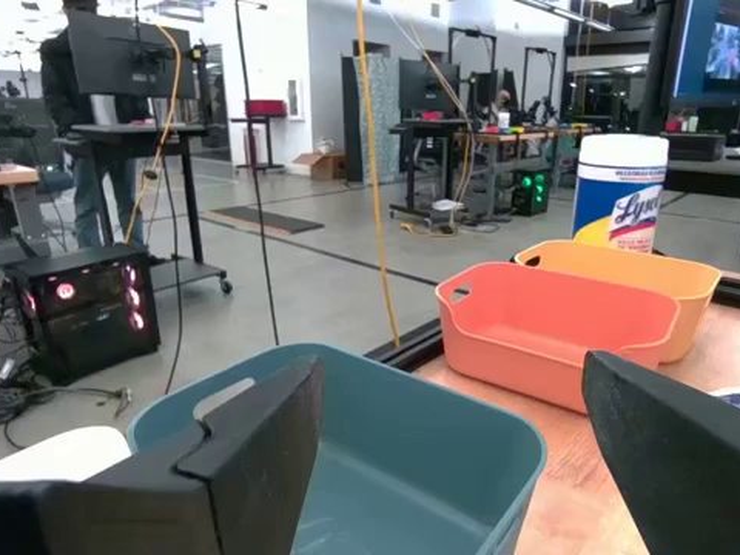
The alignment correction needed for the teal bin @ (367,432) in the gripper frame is four centimetres to the left and sixteen centimetres down.
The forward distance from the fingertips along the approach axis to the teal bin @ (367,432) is nineteen centimetres.
